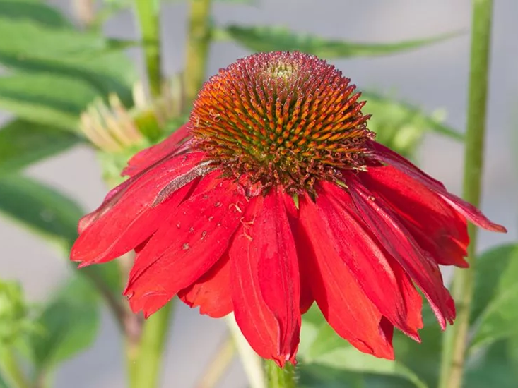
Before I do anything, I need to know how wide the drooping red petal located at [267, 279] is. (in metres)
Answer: 0.012 m.
